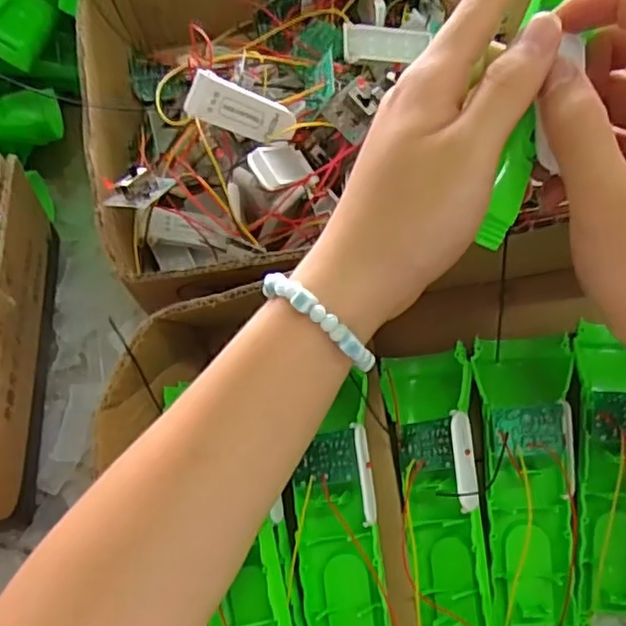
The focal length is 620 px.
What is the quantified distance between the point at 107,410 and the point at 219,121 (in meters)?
0.151

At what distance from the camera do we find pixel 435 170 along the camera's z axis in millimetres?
228

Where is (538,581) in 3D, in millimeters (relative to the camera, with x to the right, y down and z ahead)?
(117, 140, 302)

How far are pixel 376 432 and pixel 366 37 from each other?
0.724 feet

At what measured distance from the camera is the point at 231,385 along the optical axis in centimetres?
23.9

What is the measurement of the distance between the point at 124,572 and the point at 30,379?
0.168 meters

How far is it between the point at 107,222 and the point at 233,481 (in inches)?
6.81

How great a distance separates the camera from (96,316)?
41.3 centimetres

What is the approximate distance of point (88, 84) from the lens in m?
0.371

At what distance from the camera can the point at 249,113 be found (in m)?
0.325

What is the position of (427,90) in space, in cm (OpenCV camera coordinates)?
(4.2, -7.9, 23.5)

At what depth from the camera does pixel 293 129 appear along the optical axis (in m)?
0.340

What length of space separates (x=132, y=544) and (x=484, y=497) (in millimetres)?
176

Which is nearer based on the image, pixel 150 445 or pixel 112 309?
pixel 150 445

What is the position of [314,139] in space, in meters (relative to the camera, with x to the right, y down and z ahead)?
(0.002, -0.093, 0.355)

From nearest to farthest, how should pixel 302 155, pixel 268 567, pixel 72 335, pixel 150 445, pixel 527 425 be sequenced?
pixel 150 445
pixel 268 567
pixel 527 425
pixel 302 155
pixel 72 335

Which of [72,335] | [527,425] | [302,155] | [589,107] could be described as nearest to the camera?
[589,107]

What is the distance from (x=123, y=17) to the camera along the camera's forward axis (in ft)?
1.448

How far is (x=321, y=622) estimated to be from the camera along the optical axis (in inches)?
11.68

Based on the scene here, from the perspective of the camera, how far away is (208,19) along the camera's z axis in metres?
0.467

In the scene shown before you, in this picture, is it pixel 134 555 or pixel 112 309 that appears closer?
pixel 134 555

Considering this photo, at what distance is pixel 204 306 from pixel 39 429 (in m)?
0.139

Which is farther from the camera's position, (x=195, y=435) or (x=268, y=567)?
(x=268, y=567)
